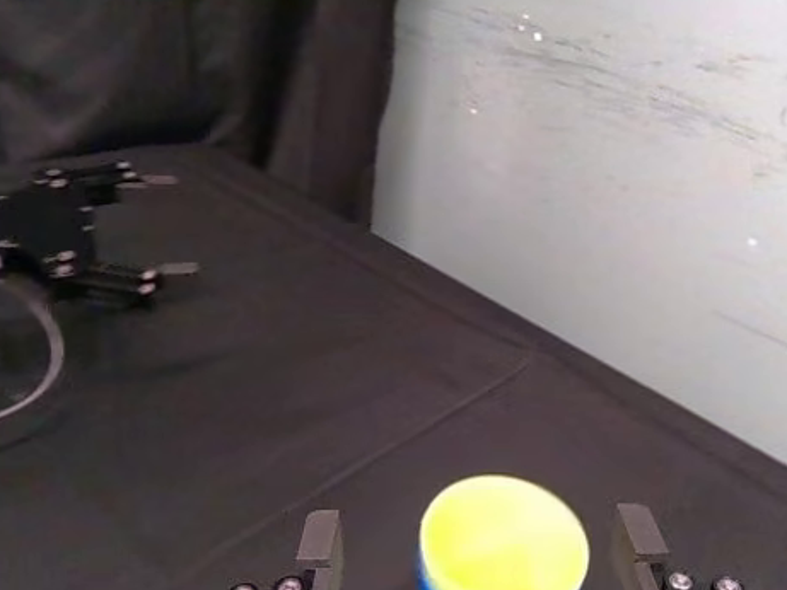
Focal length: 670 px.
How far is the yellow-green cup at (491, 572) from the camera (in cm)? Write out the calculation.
Actual span: about 6.1 cm
Edge pixels: (420, 574), (586, 571)
Apparent span = sqrt((586 - 420)^2 + (574 - 571)^2) = 166 px
Distance from the camera = focal length * actual span / apparent span = 670 * 6.1 / 166 = 24.6 cm
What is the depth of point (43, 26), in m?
0.702
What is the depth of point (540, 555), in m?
0.255
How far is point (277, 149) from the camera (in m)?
0.916
